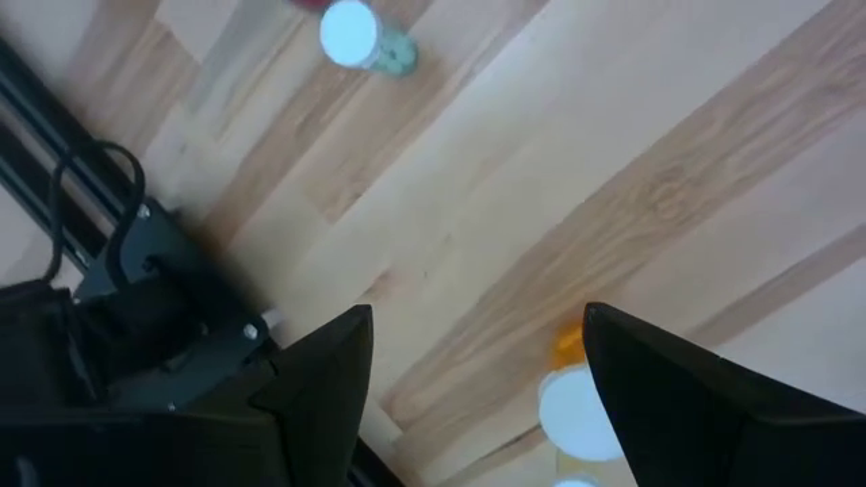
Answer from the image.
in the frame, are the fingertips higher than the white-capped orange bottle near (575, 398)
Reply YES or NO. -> YES
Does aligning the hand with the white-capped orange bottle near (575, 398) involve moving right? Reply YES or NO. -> YES
